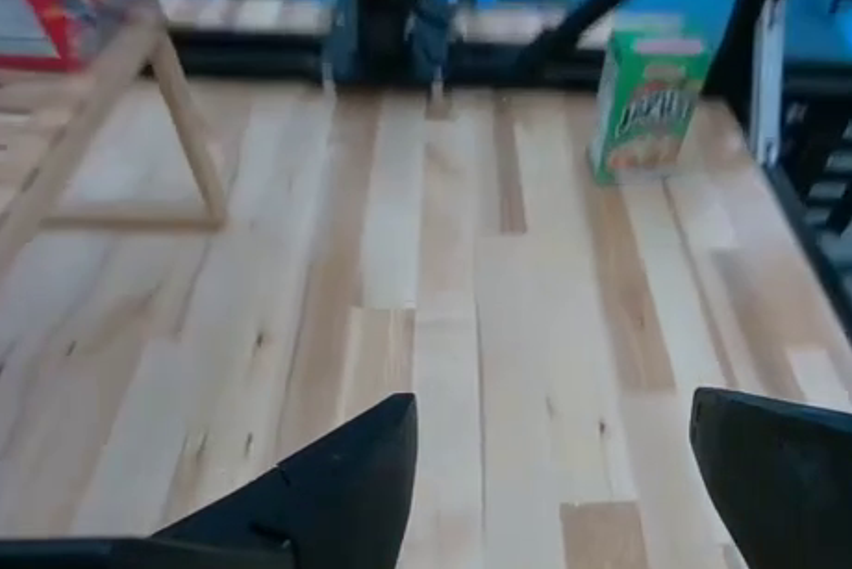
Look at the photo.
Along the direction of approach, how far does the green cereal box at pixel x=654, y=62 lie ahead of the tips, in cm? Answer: Around 40.5 centimeters
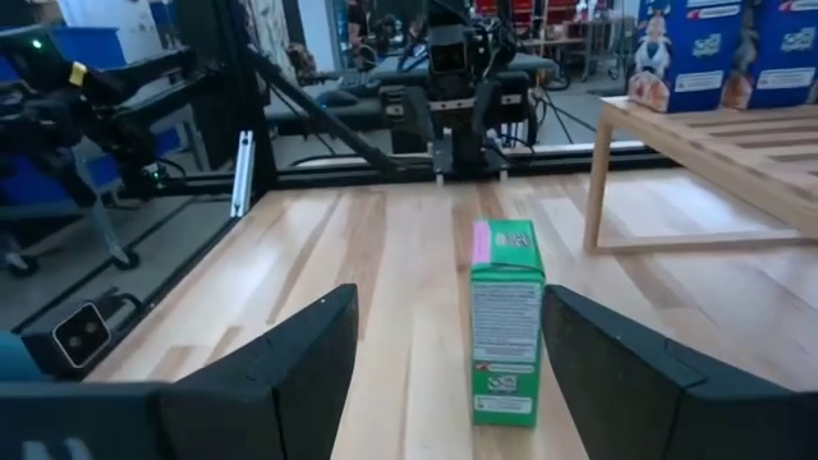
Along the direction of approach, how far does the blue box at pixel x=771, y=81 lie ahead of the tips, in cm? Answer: Around 23.0 centimeters
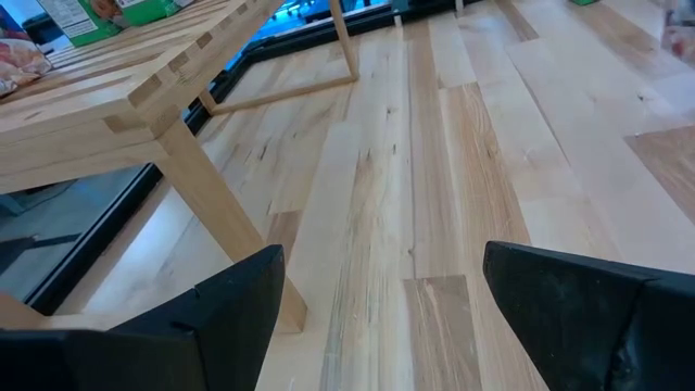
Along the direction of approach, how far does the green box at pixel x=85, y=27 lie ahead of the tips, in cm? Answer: Around 21.3 centimeters
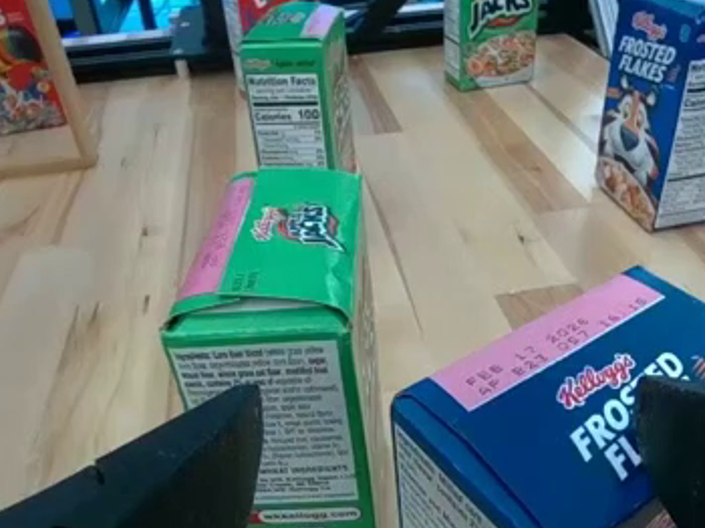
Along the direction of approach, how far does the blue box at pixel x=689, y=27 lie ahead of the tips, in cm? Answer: Around 25.3 centimeters
